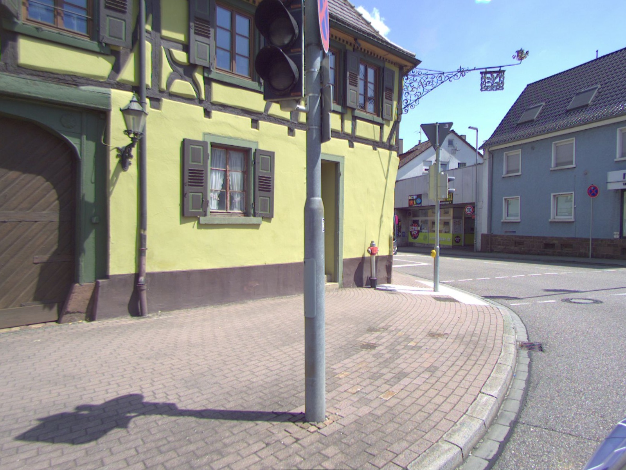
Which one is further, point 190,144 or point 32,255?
point 190,144

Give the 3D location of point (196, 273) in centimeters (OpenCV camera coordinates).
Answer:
(-219, 69, 734)

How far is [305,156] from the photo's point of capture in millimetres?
9022

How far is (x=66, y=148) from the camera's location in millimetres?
6292

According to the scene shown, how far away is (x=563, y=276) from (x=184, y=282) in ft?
38.3

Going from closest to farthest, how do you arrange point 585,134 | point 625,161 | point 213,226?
point 213,226 < point 625,161 < point 585,134

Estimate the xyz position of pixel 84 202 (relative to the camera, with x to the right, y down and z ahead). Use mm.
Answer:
(-3676, -504, 6293)

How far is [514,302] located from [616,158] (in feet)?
47.0

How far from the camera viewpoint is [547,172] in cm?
2123

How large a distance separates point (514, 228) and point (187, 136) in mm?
21820

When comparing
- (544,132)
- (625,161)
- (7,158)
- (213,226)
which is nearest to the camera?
(7,158)

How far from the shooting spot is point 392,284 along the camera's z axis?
34.8ft

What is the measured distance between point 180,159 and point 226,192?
3.84ft

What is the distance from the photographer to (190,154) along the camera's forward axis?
7.19 metres

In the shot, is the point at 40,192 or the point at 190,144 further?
the point at 190,144

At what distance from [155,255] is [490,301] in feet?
23.4

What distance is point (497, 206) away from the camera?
24.6 metres

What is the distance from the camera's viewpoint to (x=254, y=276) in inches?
321

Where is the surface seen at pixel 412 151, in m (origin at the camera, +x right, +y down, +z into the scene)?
(10.71, -8.62, 41.50)

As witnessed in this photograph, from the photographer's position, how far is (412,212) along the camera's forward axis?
36816 mm

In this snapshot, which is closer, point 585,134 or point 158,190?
point 158,190

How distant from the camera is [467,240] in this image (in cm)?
3136

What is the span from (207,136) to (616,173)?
18.6 metres
